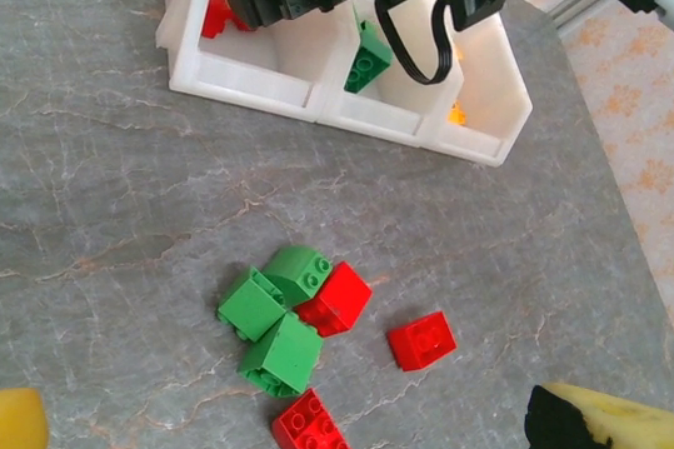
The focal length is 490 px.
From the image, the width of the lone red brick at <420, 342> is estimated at 3.5 centimeters.
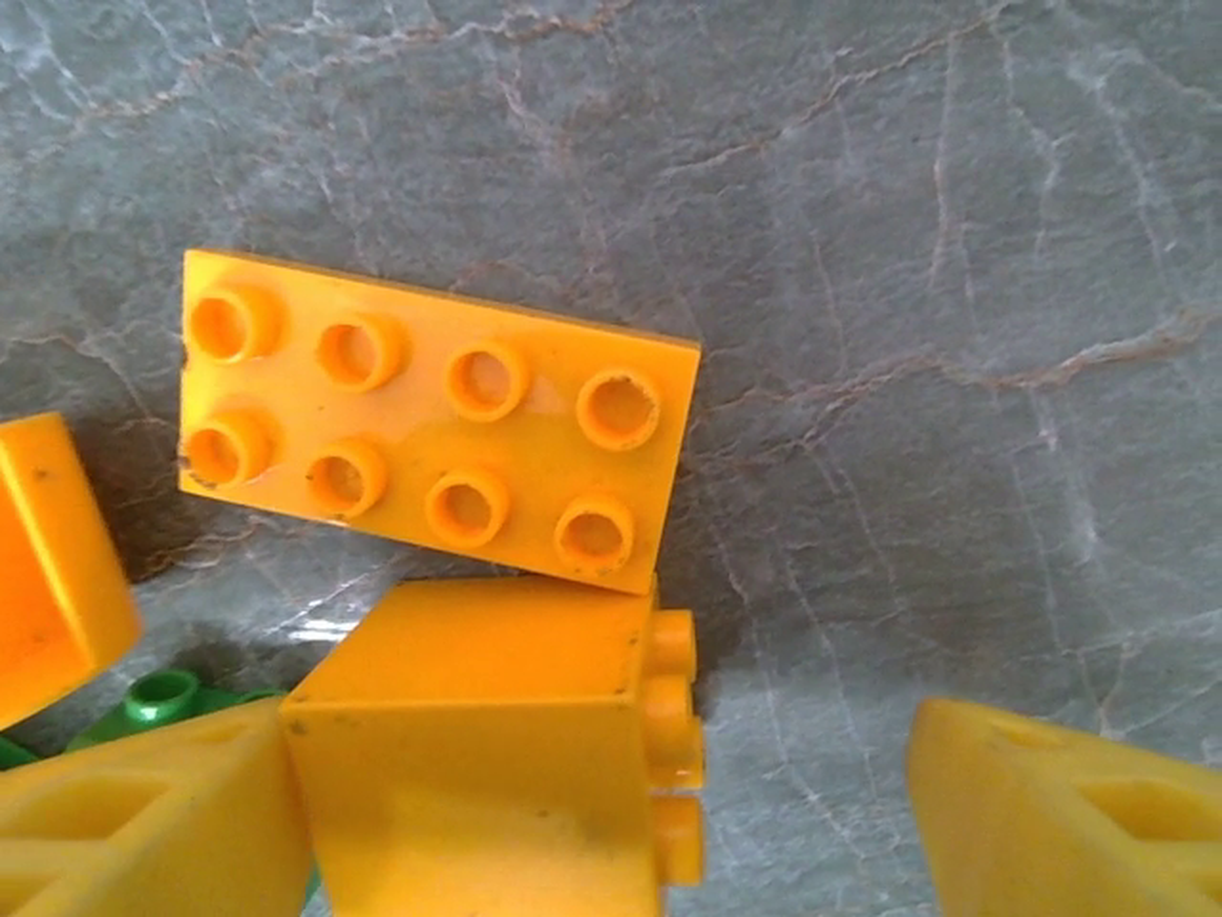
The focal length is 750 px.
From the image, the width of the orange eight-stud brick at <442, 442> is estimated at 3.1 centimeters.
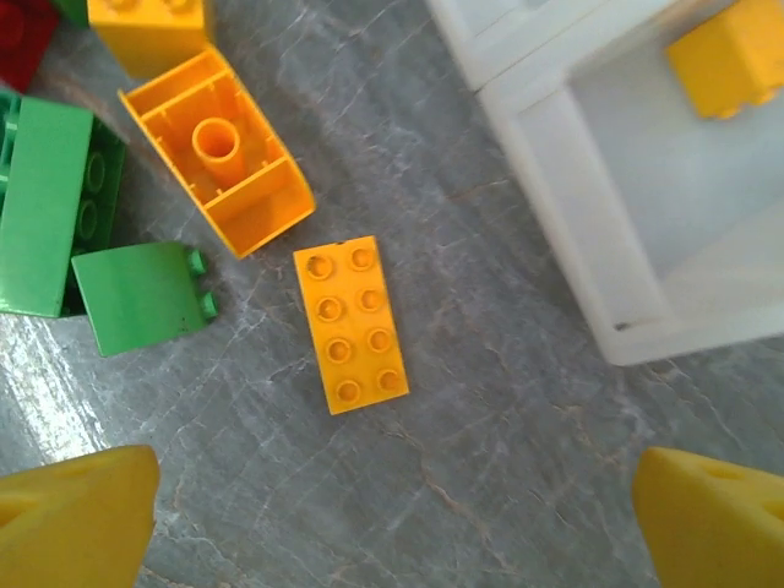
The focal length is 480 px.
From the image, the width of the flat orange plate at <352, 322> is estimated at 3.2 centimeters.
